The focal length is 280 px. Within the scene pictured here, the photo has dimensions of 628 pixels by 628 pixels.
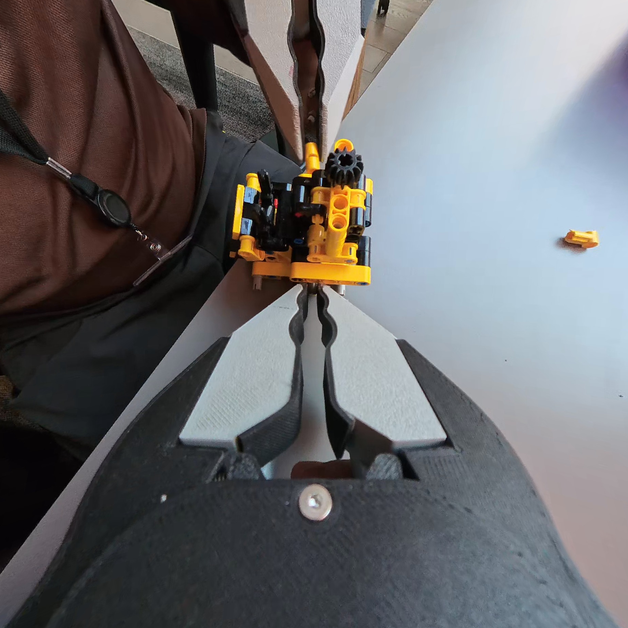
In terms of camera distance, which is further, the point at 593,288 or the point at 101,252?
the point at 101,252

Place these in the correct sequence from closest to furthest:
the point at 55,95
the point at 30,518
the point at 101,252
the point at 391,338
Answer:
the point at 391,338, the point at 55,95, the point at 101,252, the point at 30,518

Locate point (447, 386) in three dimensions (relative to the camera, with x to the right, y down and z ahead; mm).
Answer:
(38, 21, 78)

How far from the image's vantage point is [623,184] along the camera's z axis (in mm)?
188

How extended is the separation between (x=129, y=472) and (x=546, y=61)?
0.36 m

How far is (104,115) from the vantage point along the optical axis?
8.74 inches

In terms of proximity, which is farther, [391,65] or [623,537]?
[391,65]

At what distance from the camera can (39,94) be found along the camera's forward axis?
18.3 cm

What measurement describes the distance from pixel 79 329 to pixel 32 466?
607mm

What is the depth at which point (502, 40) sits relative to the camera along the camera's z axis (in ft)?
0.74

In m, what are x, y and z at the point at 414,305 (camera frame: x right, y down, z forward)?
(0.059, -0.005, 0.162)

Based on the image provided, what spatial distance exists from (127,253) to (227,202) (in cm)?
13.9

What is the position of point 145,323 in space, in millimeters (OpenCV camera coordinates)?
(-186, 10, 305)

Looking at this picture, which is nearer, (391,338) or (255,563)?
(255,563)

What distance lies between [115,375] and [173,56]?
1621 millimetres

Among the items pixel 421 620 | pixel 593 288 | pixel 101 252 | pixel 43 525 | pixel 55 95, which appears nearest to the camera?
pixel 421 620

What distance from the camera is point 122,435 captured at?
66 mm

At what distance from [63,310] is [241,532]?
33.5 cm

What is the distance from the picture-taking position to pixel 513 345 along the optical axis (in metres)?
0.16

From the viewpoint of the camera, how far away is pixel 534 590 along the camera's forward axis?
4.1 centimetres

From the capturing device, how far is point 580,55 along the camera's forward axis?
0.22 meters

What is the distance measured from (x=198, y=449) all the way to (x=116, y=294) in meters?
0.31

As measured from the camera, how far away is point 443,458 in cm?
6.1
